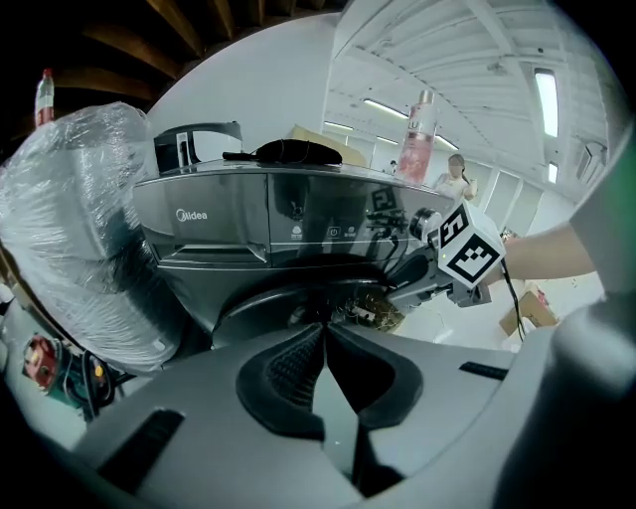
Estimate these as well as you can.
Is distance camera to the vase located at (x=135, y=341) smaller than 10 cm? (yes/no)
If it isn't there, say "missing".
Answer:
missing
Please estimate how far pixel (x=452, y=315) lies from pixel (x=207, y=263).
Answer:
214.5 cm.
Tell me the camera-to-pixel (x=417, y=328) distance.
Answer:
122.1 cm.
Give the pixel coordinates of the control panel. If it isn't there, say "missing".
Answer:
(x=297, y=215)
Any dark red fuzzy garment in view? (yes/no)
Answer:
No.
